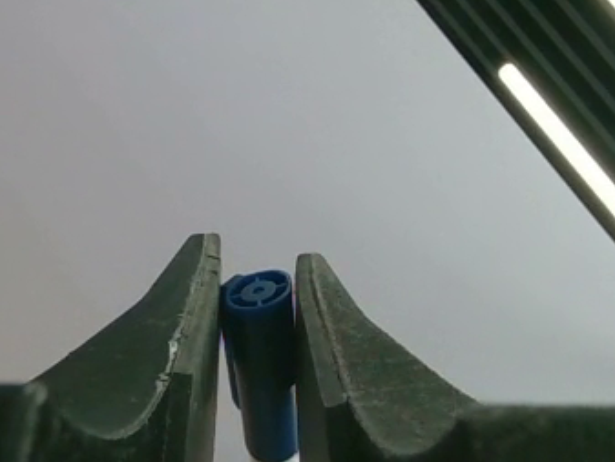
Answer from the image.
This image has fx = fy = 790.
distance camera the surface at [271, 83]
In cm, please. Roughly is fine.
about 89 centimeters

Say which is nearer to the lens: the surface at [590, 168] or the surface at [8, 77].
the surface at [8, 77]

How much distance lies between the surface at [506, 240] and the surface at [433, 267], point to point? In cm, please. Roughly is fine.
about 9 centimeters

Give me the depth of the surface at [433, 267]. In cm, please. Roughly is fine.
about 89 centimeters

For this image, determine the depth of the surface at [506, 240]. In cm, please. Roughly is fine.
about 91 centimeters

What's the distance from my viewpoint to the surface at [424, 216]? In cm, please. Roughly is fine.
about 90 centimeters

